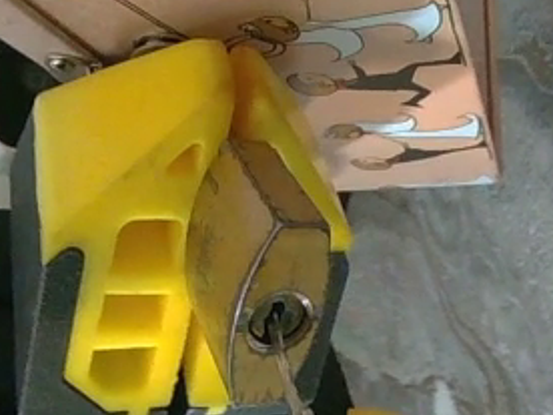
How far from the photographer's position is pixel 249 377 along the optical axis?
0.106m

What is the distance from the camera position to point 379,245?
39.8 centimetres

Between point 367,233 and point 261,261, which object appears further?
point 367,233

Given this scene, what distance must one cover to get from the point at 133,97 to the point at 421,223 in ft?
0.800

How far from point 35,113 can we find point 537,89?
181 mm

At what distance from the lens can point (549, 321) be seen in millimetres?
258

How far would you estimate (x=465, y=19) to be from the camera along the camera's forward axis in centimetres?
13.5

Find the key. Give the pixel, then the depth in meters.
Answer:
(291, 383), 0.108 meters

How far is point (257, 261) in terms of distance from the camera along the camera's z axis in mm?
100

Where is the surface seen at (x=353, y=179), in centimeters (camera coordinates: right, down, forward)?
(2.1, -0.8, 21.2)

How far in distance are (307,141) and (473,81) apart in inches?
1.77

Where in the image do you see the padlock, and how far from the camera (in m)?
(265, 253), 0.100 m

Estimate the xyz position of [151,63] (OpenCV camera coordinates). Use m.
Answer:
(-0.020, -0.023, 0.126)

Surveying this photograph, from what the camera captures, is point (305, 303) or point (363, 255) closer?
point (305, 303)

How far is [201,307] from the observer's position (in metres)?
0.114

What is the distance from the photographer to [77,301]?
0.124 m

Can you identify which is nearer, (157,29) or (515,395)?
(157,29)

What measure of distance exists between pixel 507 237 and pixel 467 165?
0.093 metres

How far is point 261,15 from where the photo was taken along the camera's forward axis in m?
0.133
